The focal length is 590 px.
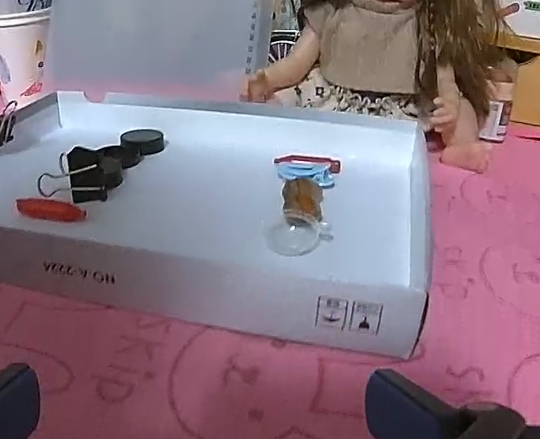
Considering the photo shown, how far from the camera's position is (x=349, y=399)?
219 mm

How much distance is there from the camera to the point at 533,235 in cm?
34.5

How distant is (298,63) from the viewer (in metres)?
0.49

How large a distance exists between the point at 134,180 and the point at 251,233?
104 mm

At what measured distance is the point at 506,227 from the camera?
1.161 feet

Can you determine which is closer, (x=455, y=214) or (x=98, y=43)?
(x=455, y=214)

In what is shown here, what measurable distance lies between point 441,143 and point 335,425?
325 millimetres

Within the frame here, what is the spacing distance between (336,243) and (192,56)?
0.27 metres

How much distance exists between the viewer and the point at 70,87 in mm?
527

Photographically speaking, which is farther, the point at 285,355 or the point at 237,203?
the point at 237,203

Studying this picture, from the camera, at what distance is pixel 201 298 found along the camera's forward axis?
0.24 m

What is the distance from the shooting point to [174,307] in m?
0.25

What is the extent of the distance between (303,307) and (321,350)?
0.071 feet

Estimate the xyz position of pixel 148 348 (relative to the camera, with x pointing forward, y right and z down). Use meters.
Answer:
(0.236, -0.050, 0.053)

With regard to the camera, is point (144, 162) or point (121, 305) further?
point (144, 162)

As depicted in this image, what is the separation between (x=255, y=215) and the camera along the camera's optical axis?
344 millimetres

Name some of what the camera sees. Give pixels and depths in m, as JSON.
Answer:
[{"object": "doll", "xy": [389, 28], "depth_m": 0.454}, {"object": "white shallow box", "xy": [136, 273], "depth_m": 0.247}]

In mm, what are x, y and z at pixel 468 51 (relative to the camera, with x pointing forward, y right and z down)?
(444, 161, -134)
